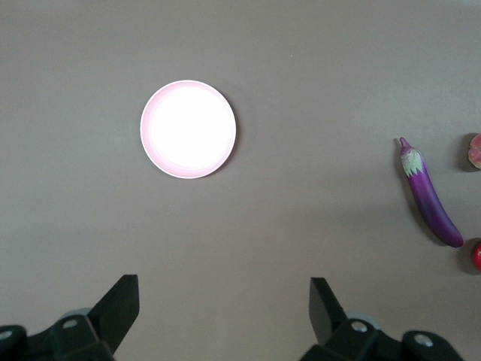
<question>Work out the camera-relative left/right, up/down and forward/back move that takes the pink plate located at (188, 122) to the spot where the long glossy purple eggplant located at (431, 210) is.
(1) 48.8 cm right; 18.1 cm down; 3.7 cm back
(2) 48.8 cm left; 18.1 cm up; 3.7 cm back
(3) 48.8 cm right; 18.1 cm up; 3.7 cm back
(4) 48.8 cm left; 18.1 cm down; 3.7 cm back</question>
<answer>(1) 48.8 cm right; 18.1 cm down; 3.7 cm back</answer>
<question>With an aperture of 36 cm, is the gripper wide enough for the pink plate located at (188, 122)?
(1) Yes
(2) No</question>
<answer>(1) Yes</answer>
